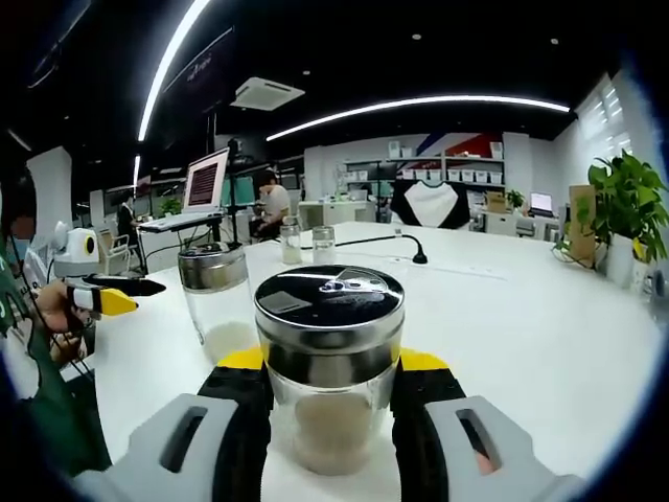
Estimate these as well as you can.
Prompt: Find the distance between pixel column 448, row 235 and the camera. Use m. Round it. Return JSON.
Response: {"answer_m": 0.8}

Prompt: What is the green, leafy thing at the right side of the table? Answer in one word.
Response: Plant

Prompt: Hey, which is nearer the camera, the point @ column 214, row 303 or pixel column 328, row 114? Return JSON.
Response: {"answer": "point @ column 214, row 303"}

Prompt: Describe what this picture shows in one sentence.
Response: A gripper with yellow and black fingers holds a glass jar with a shiny metal lid over a white table in an office, with more jars, plants and a laptop further back.

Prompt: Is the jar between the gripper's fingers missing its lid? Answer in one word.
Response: No

